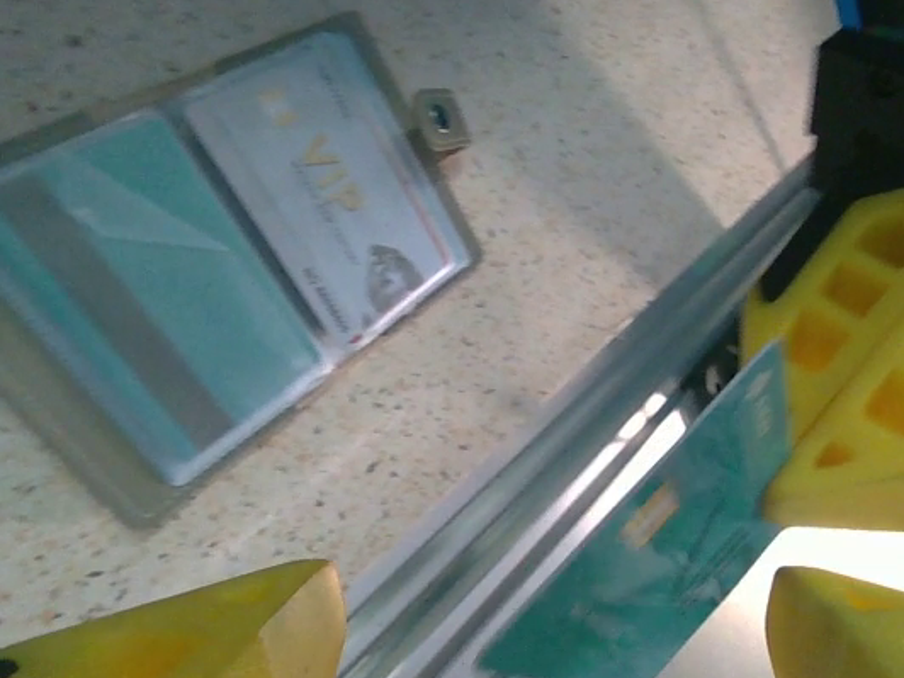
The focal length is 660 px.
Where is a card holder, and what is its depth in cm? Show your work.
Position in the image: (221, 237)
Endpoints: (134, 109), (283, 411)
Apparent size = √((283 - 134)² + (411 - 109)²) = 337 px
Physical size ≈ 9.8 cm
Depth = focal length · physical size / apparent size = 660 · 9.8 / 337 = 19.2 cm
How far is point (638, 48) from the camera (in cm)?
35.6
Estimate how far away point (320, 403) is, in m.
0.232
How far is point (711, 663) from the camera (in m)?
0.404
